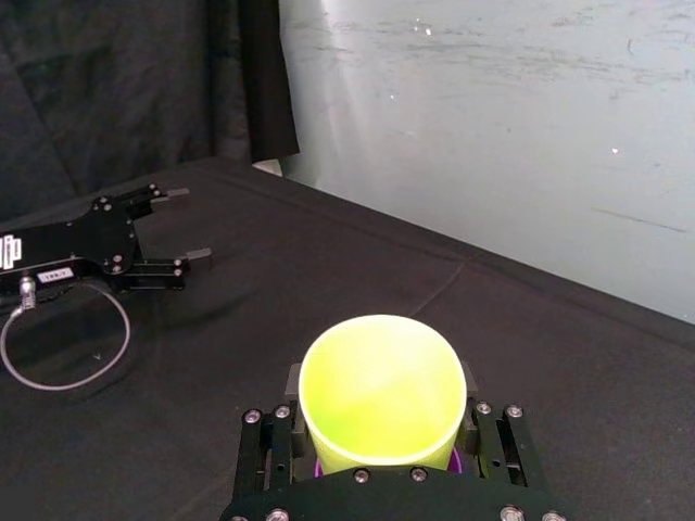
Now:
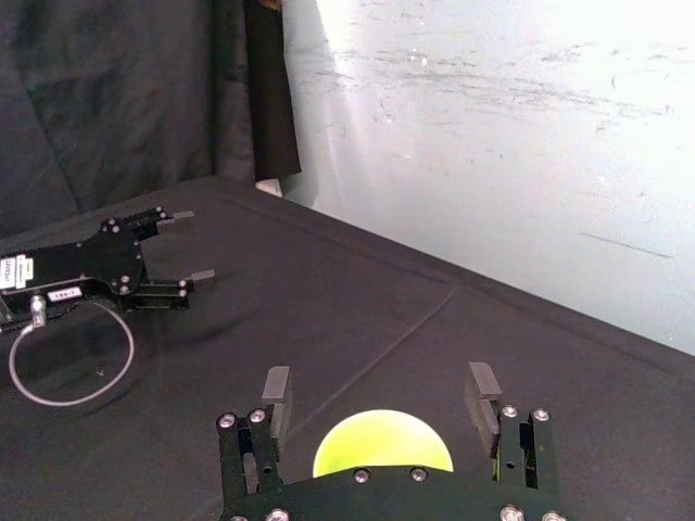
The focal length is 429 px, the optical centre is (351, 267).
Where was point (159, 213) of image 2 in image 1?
[152, 190]
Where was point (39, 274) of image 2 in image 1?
[28, 254]
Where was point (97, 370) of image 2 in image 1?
[93, 354]
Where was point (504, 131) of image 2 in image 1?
[512, 104]
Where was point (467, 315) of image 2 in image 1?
[475, 293]
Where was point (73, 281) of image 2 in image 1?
[63, 261]
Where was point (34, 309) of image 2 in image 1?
[23, 291]
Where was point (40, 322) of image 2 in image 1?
[30, 305]
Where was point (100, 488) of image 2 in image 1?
[96, 474]
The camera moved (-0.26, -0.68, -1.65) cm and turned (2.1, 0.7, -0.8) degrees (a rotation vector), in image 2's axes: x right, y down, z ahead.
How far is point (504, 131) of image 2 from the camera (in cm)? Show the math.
Match in image 1: (512, 104)
Lens distortion: small
Corrected for the turn = (512, 104) rotated by (-2.1, -0.7, 0.8) degrees = (506, 125)
Shift in y = 125 − 131 = -6 px, too small to triangulate
Depth by eye ≈ 67.5 cm
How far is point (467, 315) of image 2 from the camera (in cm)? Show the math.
Match in image 1: (475, 293)
Lens distortion: small
Corrected for the turn = (475, 293) rotated by (-2.1, -0.7, 0.8) degrees = (469, 310)
Shift in y = 310 − 315 = -5 px, too small to triangulate
Depth by eye ≈ 42.9 cm
